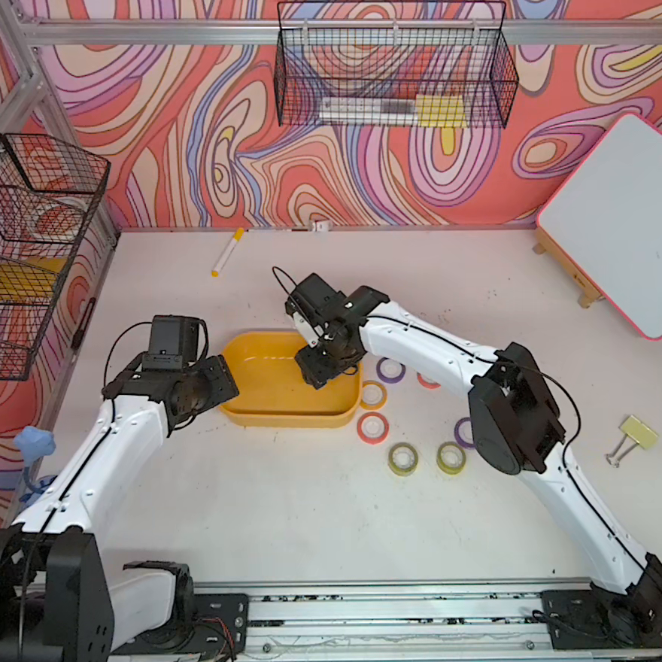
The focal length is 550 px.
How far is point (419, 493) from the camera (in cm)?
86.8
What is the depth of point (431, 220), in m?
1.259
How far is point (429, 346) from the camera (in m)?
0.659
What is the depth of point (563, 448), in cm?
64.0
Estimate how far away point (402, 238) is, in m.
1.252
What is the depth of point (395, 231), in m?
1.253
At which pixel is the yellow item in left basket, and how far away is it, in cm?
(24, 279), 72.5 cm
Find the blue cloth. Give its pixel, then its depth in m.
(34, 444), 0.670 m
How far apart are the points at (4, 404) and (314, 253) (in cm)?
62.3
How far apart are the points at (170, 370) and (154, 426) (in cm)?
10.6
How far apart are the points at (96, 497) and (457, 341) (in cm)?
40.5
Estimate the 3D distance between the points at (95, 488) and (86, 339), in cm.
66.2
